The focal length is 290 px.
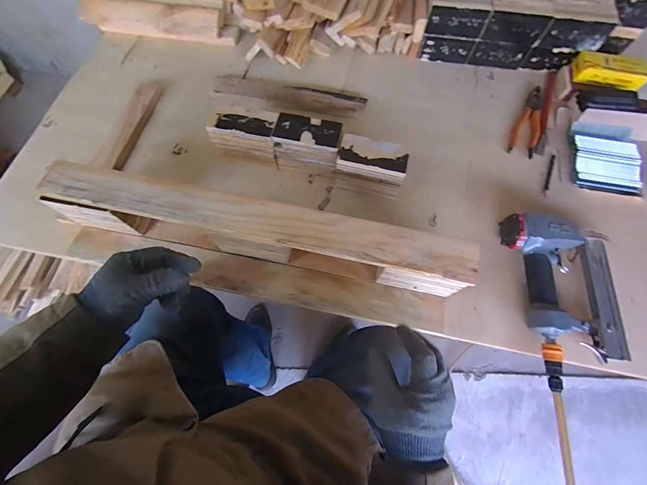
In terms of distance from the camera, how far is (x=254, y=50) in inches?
25.93

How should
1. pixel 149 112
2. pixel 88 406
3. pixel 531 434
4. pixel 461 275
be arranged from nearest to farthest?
pixel 461 275, pixel 88 406, pixel 149 112, pixel 531 434

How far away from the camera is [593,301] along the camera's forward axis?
1.548ft

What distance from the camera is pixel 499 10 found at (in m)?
0.585

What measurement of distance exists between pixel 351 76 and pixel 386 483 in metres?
0.745

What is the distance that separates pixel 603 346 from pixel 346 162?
487mm

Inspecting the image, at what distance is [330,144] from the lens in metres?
0.509

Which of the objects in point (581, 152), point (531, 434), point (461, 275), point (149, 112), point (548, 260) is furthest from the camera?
point (531, 434)

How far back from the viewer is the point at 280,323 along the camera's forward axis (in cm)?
107.4

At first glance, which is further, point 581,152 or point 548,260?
point 581,152

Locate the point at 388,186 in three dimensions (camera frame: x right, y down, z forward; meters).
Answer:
(0.116, -0.100, 0.522)

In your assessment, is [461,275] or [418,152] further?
[418,152]

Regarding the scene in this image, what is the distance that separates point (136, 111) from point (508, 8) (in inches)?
31.09

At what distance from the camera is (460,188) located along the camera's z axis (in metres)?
0.571

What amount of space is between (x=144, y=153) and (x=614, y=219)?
919 mm

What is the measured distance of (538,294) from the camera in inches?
18.48

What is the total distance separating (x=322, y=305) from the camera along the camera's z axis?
47.3 centimetres

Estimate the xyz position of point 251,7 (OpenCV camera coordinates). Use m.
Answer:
(-0.159, -0.517, 0.644)

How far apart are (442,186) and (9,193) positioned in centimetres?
84.6

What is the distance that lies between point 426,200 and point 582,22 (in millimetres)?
460

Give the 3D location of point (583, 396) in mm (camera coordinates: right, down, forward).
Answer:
(849, 502, 956)

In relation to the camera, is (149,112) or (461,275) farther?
(149,112)

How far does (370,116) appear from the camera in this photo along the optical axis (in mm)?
620
